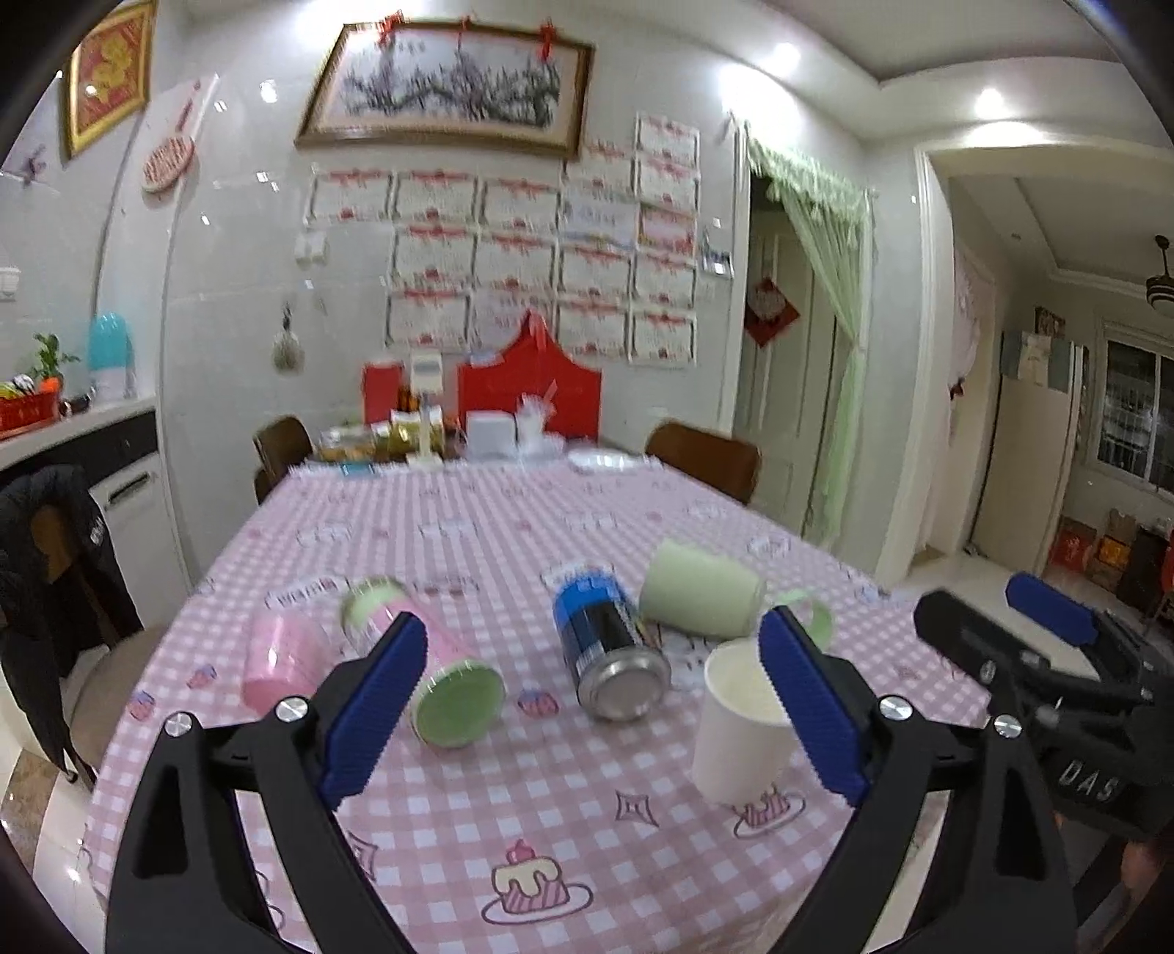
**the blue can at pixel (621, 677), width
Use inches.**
I'd estimate 2.2 in.

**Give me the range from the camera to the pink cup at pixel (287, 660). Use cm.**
23.2 cm.

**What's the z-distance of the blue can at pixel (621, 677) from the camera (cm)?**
About 27.2 cm.

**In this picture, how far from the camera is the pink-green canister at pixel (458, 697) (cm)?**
24.1 cm.

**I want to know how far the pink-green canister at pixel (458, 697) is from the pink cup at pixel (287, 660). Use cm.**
The distance is about 12.1 cm.

